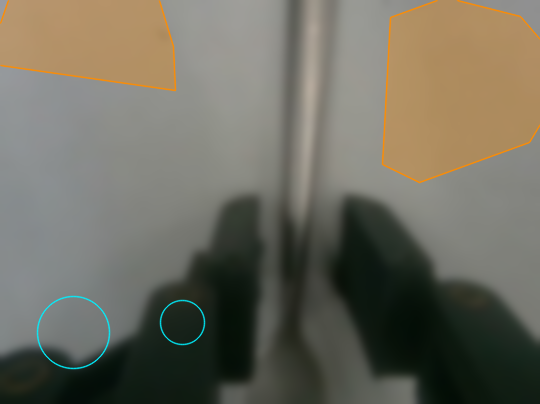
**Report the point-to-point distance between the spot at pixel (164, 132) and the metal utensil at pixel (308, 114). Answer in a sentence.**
From the spot at pixel (164, 132) to the metal utensil at pixel (308, 114) it is 3.9 cm.

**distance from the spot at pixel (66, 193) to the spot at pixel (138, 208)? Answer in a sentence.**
The estimated distance from the spot at pixel (138, 208) to the spot at pixel (66, 193) is 2.0 cm.

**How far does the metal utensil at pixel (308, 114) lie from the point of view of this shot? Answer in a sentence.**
The camera is separated from the metal utensil at pixel (308, 114) by 11.1 cm.

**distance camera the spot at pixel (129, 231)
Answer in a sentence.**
In this image, the depth of the spot at pixel (129, 231) is roughly 11.2 cm.

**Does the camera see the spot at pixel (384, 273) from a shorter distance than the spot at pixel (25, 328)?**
yes

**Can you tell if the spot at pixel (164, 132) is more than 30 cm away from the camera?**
no

